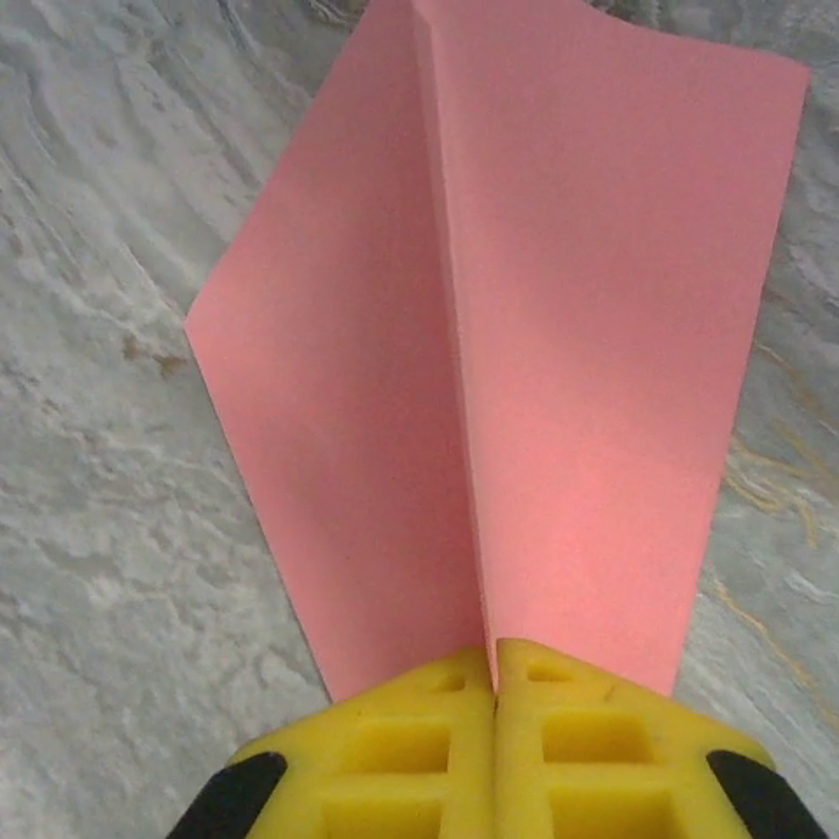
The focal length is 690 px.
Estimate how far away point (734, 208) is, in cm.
13.7
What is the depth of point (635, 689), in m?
0.076
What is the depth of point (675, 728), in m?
0.068
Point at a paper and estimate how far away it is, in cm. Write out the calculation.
Position in the image: (472, 322)
Edge pixels: (203, 292), (735, 411)
Span in pixels = √((735 - 203)² + (411 - 292)²) = 545 px
True span ≈ 9.8 cm
Depth = focal length × true span / span in pixels = 690 × 9.8 / 545 = 12.4 cm
